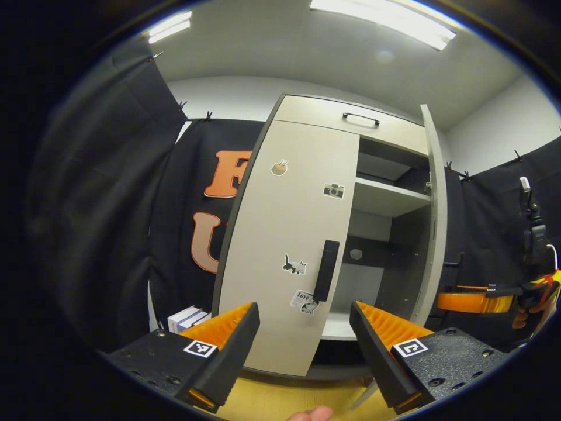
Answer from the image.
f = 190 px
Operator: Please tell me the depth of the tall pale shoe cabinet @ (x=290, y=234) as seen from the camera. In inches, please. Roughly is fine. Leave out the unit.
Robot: 16
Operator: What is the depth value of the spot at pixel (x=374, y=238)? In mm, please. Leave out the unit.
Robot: 676
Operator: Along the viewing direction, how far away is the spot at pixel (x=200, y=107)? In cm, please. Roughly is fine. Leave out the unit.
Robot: 178
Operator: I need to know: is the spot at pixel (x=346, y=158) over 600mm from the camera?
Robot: No
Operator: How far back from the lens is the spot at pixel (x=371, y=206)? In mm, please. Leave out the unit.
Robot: 590
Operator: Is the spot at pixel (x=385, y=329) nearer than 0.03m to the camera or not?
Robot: No
